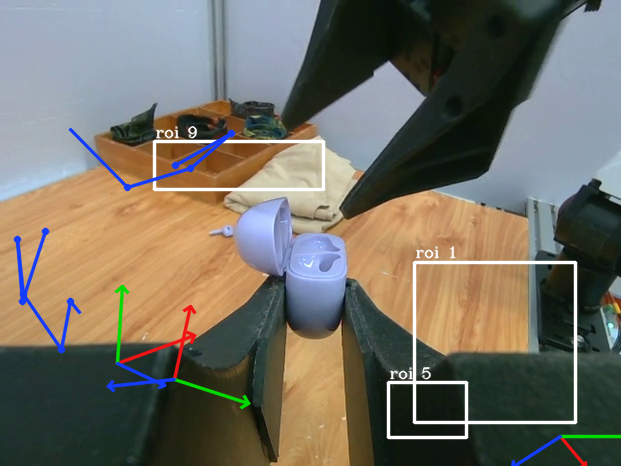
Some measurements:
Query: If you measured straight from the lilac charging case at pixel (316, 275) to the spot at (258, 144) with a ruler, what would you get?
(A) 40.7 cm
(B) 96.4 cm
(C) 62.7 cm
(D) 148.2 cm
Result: C
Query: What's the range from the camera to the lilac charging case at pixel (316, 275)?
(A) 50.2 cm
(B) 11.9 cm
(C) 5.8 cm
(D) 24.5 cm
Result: B
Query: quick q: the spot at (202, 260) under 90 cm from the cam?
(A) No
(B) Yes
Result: B
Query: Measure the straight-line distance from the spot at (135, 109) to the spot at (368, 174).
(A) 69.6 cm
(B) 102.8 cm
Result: A
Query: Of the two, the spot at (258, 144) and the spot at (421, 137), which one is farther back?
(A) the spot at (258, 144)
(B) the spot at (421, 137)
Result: A
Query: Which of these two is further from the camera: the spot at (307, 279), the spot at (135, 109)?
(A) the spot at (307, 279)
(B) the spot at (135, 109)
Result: B
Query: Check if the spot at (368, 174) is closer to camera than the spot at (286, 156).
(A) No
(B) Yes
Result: B
